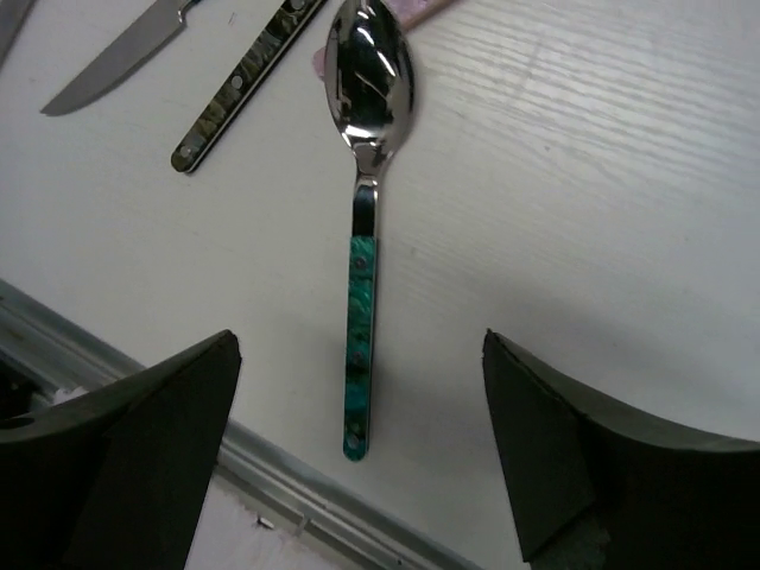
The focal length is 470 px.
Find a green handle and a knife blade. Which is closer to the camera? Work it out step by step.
Green handle: pixel (362, 311), depth ≈ 22.1 cm
Knife blade: pixel (120, 54), depth ≈ 24.6 cm
Comparison: 22.1 < 24.6
Answer: green handle
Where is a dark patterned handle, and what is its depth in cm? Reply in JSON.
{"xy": [244, 83], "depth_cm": 22.1}
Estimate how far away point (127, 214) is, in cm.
26.7
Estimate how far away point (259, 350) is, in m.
0.254
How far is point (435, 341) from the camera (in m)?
0.221
